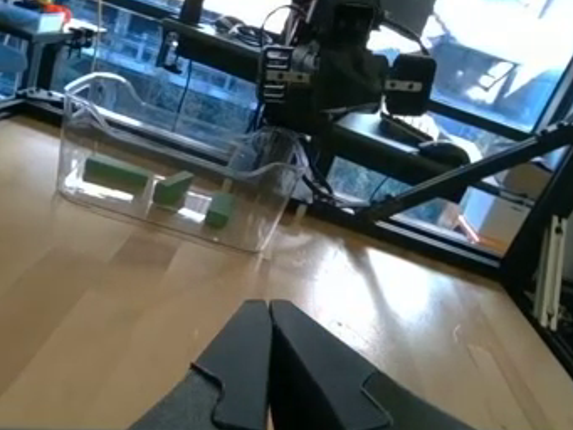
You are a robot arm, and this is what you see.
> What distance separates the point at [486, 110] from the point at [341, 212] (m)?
I get 3.222 metres.
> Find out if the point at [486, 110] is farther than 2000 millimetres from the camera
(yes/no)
yes
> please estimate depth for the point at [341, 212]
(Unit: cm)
It's about 78.5 centimetres away.
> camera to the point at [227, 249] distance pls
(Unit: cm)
That's 58.4 centimetres.
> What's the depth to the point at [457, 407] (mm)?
Estimated at 468 millimetres.
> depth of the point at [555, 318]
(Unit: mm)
Roughly 720 millimetres from the viewpoint.
